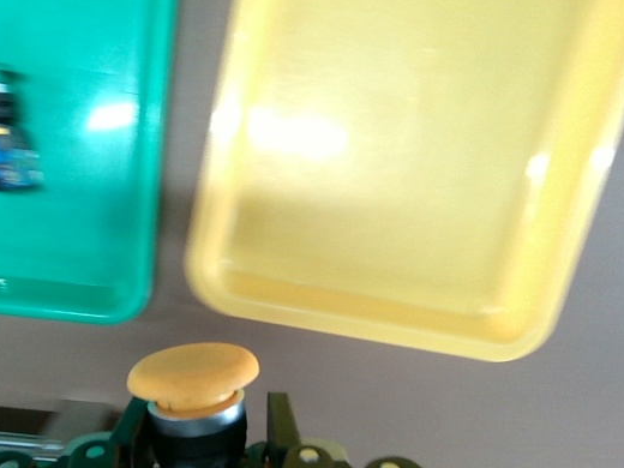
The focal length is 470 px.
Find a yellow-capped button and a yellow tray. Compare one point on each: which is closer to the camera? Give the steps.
Yellow-capped button: pixel (193, 379), depth ≈ 13.6 cm
Yellow tray: pixel (418, 115), depth ≈ 32.6 cm
Comparison: 13.6 < 32.6
Answer: yellow-capped button
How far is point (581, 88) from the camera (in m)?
0.323
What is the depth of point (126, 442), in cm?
12.4
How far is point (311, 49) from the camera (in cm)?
31.4
